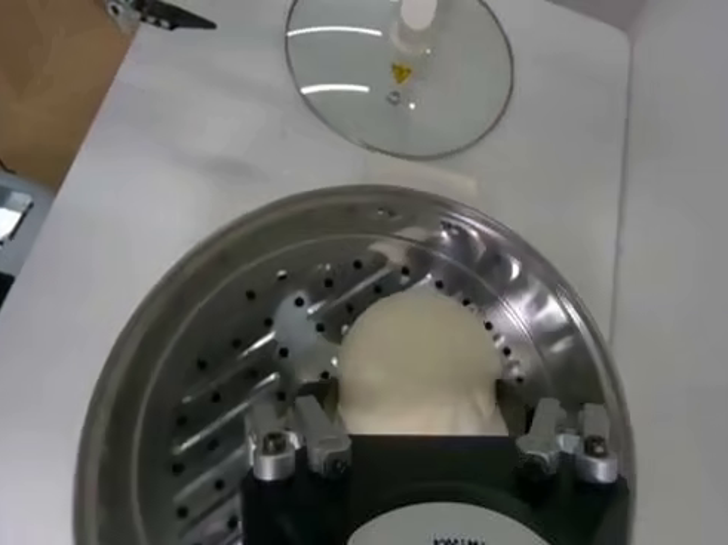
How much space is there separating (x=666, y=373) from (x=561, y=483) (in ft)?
1.224

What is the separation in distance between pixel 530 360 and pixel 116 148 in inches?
17.92

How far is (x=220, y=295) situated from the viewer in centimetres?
32.8

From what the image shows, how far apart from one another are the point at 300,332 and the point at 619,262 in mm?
426

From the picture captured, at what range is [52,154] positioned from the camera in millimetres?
1254

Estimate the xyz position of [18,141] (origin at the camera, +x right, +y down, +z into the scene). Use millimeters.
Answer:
(-845, -321, 1258)

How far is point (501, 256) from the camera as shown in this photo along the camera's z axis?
318 millimetres

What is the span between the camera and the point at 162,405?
1.003 feet

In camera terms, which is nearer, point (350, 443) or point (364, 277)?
point (350, 443)

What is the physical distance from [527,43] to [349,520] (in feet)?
2.255

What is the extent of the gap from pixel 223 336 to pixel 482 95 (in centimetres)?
46.4

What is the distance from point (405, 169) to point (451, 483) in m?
0.467

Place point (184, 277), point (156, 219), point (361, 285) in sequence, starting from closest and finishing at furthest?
1. point (184, 277)
2. point (361, 285)
3. point (156, 219)

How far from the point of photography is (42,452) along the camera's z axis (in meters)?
0.428

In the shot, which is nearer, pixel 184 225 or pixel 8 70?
pixel 184 225

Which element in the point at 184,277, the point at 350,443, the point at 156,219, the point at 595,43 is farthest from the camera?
the point at 595,43

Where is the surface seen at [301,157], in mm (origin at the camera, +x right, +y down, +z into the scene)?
(-68, -127, 553)

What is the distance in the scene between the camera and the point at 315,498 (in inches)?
5.39

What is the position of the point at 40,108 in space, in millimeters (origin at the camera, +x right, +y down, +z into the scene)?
(-812, -413, 1290)

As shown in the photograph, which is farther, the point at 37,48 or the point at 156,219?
the point at 37,48

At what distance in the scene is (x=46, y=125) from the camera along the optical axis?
1.277 meters

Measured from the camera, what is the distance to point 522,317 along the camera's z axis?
33.9cm

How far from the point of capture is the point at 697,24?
0.546 meters
